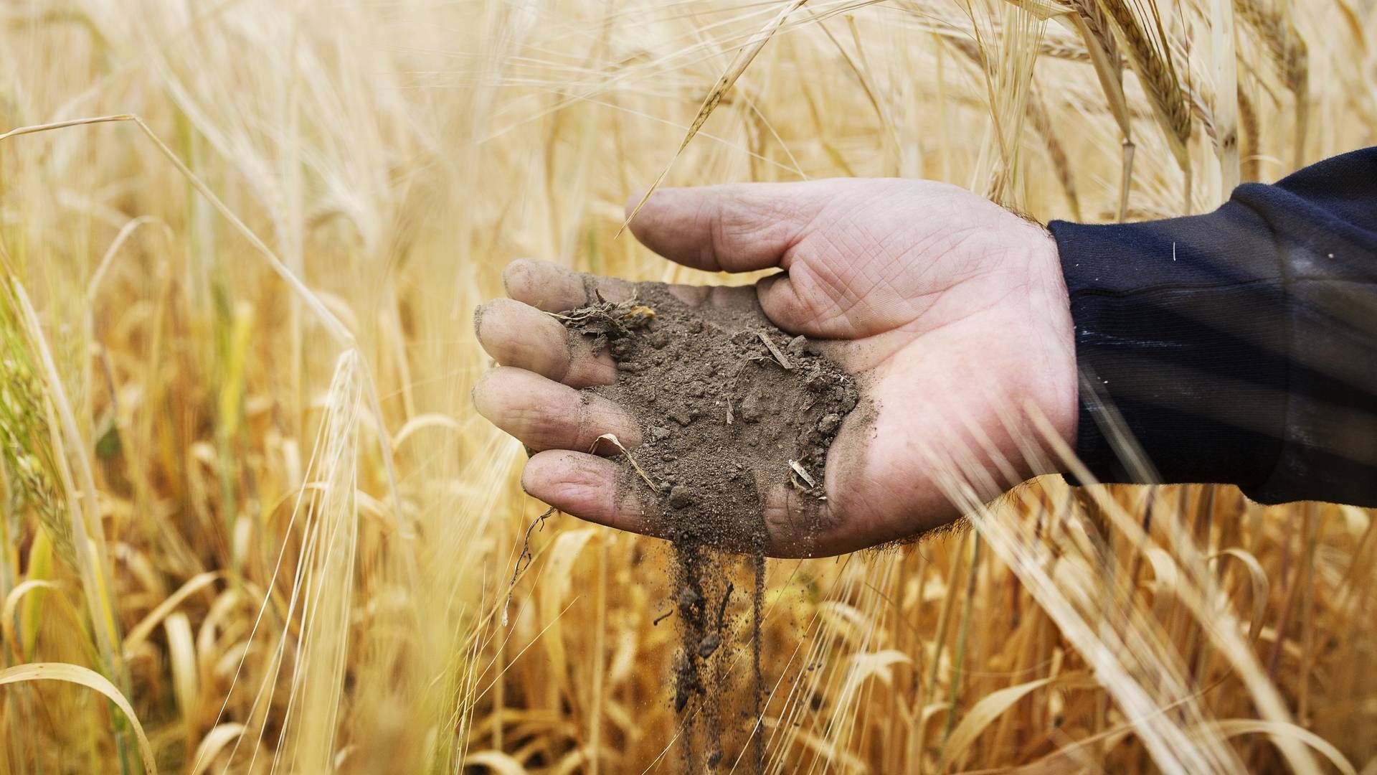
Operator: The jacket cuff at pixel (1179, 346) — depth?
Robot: 11.7 in.
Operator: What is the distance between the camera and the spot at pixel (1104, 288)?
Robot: 12.0 in.
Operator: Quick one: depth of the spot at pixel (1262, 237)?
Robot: 11.3 in.
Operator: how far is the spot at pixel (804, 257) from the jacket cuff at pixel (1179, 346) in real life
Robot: 4.8 in.
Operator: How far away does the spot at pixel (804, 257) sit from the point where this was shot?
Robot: 13.5 in.
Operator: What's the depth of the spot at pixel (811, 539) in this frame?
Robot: 11.9 in.
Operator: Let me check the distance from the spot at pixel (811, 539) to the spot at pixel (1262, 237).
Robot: 6.2 in.
